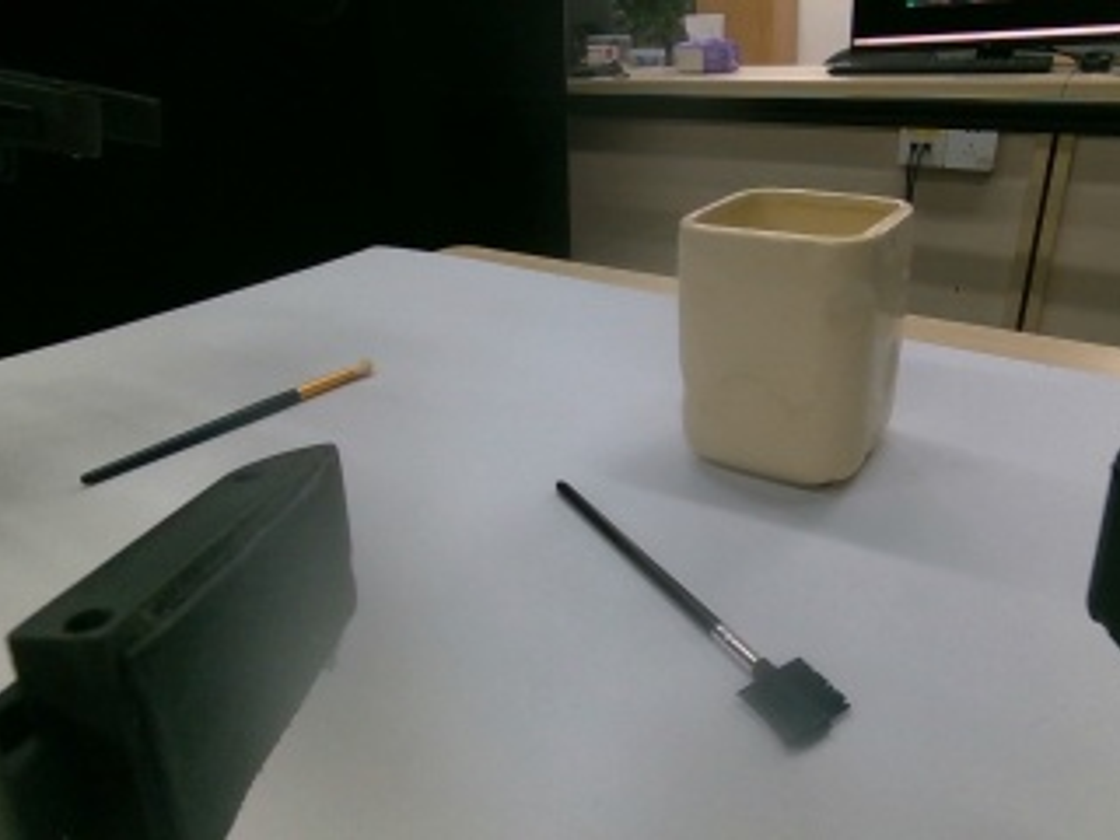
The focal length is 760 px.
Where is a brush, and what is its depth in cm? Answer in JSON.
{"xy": [792, 694], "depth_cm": 22.6}
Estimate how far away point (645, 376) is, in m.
0.441
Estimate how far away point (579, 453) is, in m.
0.365
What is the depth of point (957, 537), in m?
0.295
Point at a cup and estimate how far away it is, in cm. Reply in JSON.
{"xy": [792, 253], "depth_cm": 27.8}
